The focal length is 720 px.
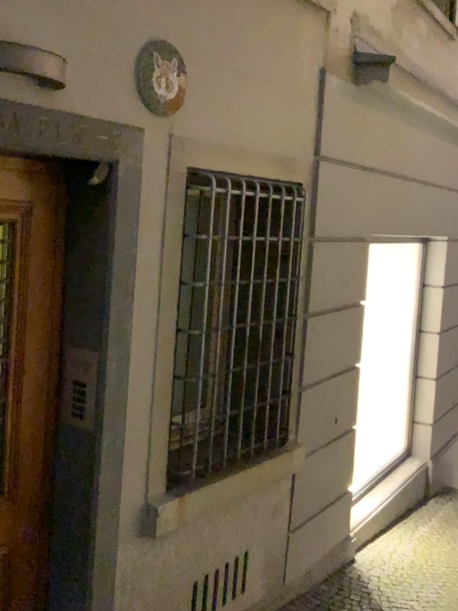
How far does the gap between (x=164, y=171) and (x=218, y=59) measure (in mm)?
588

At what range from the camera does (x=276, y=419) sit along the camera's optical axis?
12.4ft

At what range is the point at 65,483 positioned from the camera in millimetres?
2806

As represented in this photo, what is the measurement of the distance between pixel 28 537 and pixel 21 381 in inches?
24.7

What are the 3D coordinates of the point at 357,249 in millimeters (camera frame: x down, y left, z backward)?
(-341, -784, -4400)

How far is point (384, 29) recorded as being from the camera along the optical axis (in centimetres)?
436

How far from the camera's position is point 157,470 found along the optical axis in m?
3.06

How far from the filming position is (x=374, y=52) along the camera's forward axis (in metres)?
4.19

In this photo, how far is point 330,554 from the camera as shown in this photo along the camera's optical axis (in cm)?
458

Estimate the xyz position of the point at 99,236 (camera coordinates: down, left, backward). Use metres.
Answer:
(-0.26, 0.48, -2.66)

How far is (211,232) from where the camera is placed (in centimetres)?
306

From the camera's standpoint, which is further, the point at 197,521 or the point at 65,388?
the point at 197,521

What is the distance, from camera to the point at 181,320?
2.99 meters

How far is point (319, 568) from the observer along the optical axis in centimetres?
446

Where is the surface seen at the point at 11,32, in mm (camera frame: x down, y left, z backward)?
(-842, 672, -2185)

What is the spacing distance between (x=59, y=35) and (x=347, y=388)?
2.93m

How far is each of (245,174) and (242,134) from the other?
0.18m

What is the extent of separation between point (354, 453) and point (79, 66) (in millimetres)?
3275

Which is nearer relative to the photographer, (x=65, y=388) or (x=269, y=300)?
(x=65, y=388)

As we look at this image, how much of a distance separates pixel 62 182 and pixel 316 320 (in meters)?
1.90
